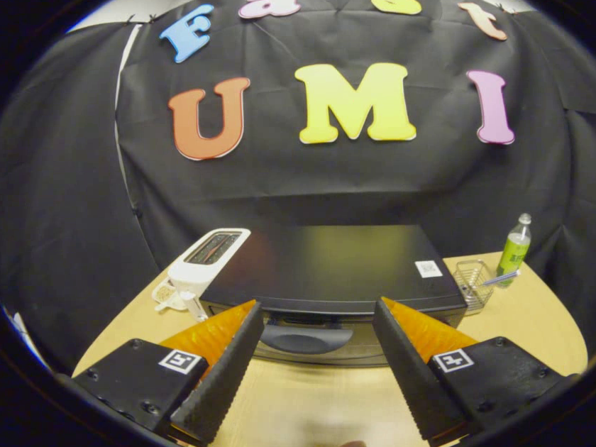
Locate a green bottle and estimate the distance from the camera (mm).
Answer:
[514, 245], 316 mm

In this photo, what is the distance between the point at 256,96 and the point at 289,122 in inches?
6.04

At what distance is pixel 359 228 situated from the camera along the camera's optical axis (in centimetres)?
40.3

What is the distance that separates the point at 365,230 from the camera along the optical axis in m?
0.39

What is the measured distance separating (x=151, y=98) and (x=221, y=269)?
2.727ft

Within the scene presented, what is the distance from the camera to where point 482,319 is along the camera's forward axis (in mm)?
317

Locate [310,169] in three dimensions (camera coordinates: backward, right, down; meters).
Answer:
(-0.653, 0.035, -0.182)

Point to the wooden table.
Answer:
(314, 404)

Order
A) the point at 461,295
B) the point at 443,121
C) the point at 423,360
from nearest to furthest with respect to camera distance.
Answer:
the point at 423,360
the point at 461,295
the point at 443,121

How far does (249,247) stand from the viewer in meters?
0.38

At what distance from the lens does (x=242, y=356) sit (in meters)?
0.10

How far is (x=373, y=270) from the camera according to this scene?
280 mm

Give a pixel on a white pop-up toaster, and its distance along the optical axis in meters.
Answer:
(206,261), 0.385 meters

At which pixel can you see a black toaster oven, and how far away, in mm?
(329, 265), 306 mm

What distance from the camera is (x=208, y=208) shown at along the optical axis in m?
0.73

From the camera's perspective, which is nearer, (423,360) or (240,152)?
(423,360)

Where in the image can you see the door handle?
(306,340)

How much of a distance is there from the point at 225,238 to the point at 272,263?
18.0 centimetres

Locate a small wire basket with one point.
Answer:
(471, 282)

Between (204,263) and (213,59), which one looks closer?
(204,263)

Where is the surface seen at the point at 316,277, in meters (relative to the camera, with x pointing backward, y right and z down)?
(-0.285, 0.023, 0.079)

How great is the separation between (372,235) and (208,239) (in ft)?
1.10

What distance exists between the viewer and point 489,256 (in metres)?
0.50
